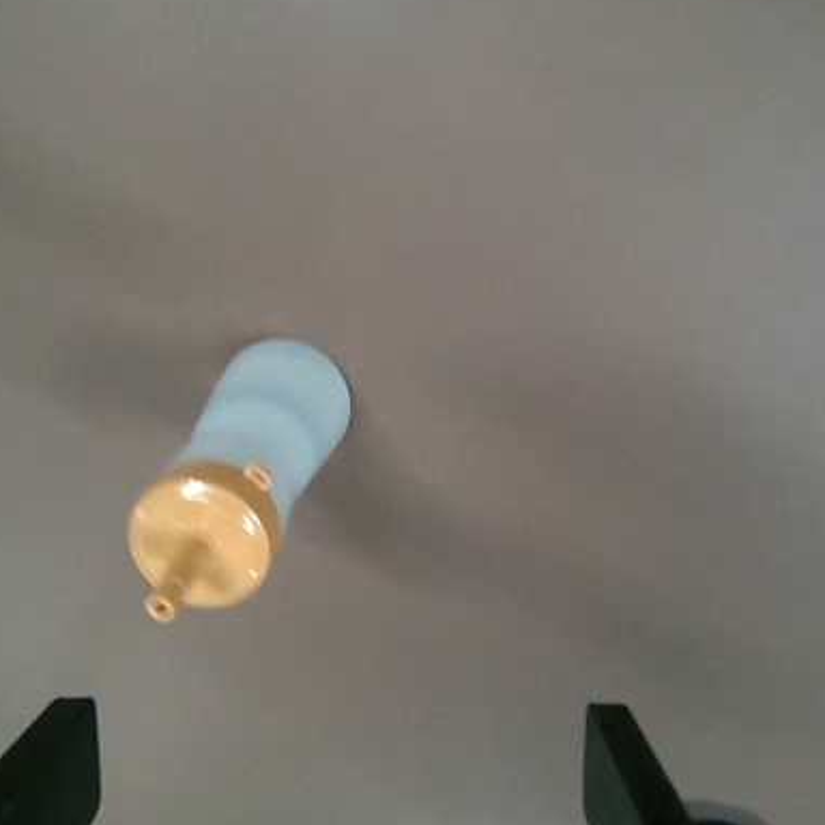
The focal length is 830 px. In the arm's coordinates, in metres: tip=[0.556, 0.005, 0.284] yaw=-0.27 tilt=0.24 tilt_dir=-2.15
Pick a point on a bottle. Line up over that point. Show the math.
Bottle: at (237, 499)
Spot straight below the gripper: (416, 347)
Gap right in the image ≈ -0.051 m
Gap up in the image ≈ -0.007 m
Image right, in the arm's axes = (cos(yaw), sin(yaw)) = (cos(-0.27), sin(-0.27)) = (0.964, -0.267)
Image up, in the arm's axes = (-sin(yaw), cos(yaw)) = (0.267, 0.964)
Move = gap right × image right + gap up × image up = -0.051 × (0.964, -0.267) + (-0.007) × (0.267, 0.964) = (-0.051, 0.007) m
Goal = tip + move = (0.556, 0.005) + (-0.051, 0.007) = (0.505, 0.012) m
Distance to move = √((-0.051)² + 0.007²) = 0.051 m
Lined up already (within 0.02 m)? 0.051 ≥ 0.02, so no
